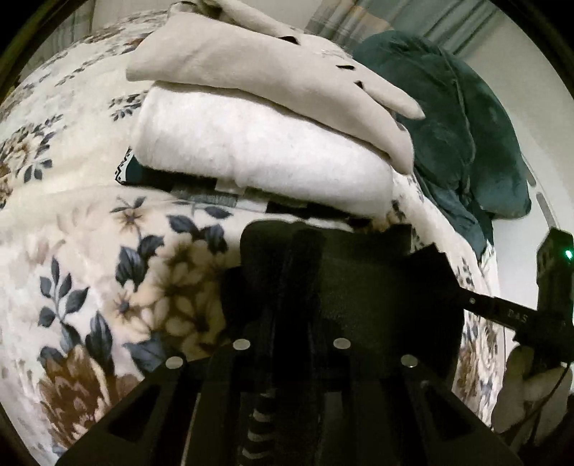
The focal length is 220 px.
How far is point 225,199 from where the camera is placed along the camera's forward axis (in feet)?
0.696

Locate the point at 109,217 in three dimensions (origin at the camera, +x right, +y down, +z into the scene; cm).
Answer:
(-16.5, -2.4, 15.0)

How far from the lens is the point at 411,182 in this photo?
0.409 meters

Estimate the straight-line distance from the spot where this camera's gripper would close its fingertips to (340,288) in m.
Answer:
0.077

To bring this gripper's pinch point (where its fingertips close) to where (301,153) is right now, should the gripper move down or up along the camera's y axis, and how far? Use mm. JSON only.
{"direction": "up", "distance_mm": 106}

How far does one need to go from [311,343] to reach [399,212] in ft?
1.099

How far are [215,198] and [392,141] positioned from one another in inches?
7.35

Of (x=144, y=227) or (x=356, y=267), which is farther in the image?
(x=356, y=267)

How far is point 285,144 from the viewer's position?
155 millimetres

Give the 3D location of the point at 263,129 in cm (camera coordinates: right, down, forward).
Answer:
(-1.9, -8.5, 14.7)

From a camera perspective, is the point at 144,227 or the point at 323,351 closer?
the point at 323,351

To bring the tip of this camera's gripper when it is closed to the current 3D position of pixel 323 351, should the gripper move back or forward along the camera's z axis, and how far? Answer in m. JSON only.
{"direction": "back", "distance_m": 0.055}

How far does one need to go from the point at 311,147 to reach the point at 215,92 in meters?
0.089

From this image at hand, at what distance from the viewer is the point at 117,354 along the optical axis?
0.395ft

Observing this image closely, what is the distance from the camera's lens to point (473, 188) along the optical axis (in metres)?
0.418

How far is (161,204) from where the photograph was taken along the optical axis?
18.9 centimetres

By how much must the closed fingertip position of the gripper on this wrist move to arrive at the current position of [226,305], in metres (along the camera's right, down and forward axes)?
(-0.051, 0.017, 0.040)

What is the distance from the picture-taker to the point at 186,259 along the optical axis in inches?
7.12

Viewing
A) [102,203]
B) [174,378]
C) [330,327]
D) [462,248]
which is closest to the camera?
[174,378]

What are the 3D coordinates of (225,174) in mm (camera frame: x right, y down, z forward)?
(-48, -53, 156)

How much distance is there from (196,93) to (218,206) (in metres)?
0.117

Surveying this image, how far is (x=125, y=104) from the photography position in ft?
0.653

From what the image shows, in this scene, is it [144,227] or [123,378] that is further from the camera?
[144,227]

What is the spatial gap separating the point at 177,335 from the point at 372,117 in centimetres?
25.1

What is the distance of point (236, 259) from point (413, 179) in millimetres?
427

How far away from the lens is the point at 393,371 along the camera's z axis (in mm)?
61

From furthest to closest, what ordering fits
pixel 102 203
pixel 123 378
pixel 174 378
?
1. pixel 102 203
2. pixel 123 378
3. pixel 174 378
